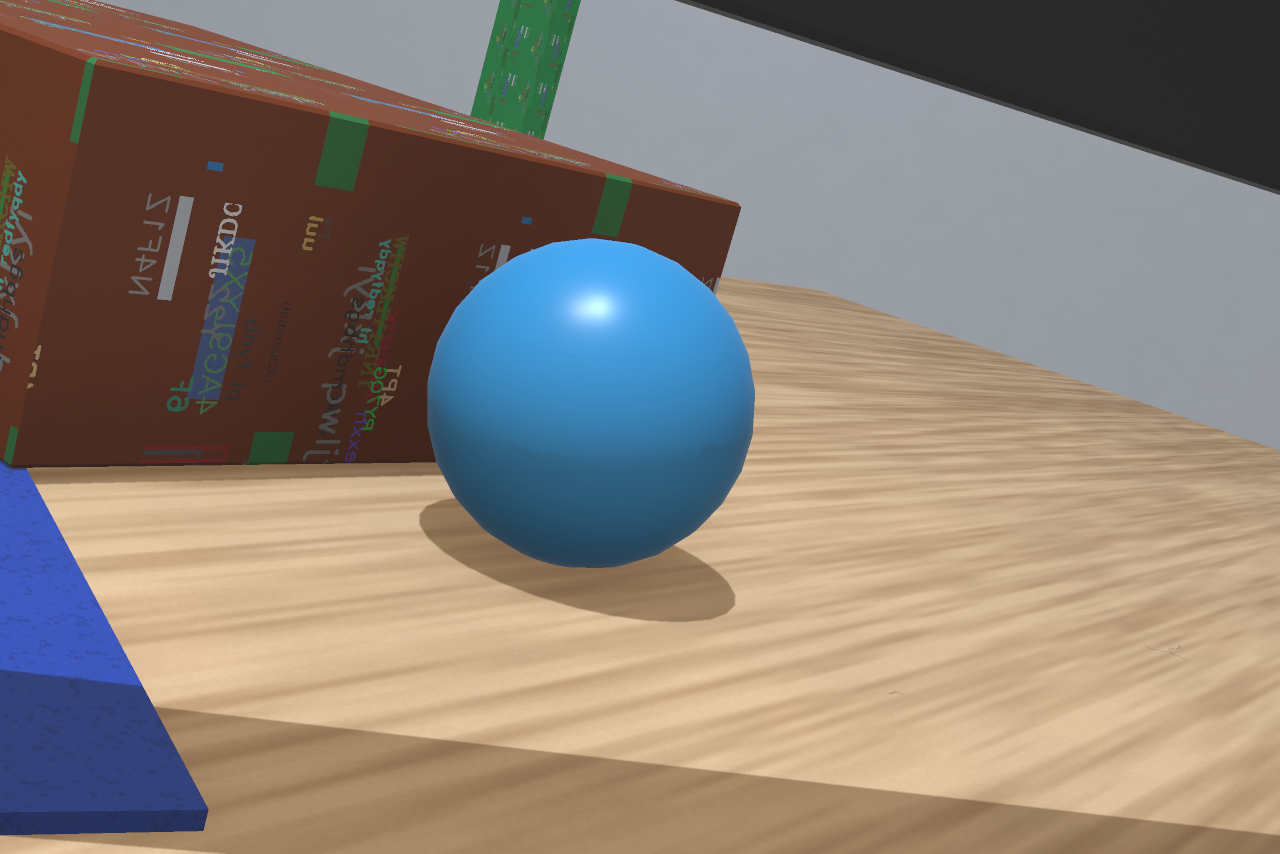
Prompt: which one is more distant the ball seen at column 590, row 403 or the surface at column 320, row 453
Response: The surface at column 320, row 453.

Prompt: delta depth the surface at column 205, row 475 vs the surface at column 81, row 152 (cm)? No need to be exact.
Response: 4 cm.

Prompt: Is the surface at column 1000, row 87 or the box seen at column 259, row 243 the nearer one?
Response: The surface at column 1000, row 87.

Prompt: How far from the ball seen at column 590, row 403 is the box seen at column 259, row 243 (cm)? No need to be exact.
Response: 6 cm.

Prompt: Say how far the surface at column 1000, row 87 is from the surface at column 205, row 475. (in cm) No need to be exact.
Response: 16 cm.

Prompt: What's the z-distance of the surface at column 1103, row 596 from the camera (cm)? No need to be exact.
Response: 37 cm.

